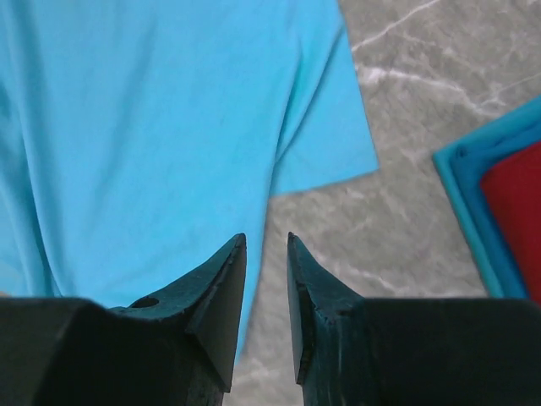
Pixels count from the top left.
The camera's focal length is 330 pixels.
The z-distance from the camera to the surface at (268,79) is 10.7 inches.
A string stretched from the surface at (160,178) to the surface at (54,183) would measure 3.5 inches.
The distance from the camera to the surface at (384,263) is 12.3 inches.
From the viewpoint of this photo, the surface at (54,183) is 11.0 inches away.
The surface at (353,216) lies at roughly 11.9 inches from the camera.
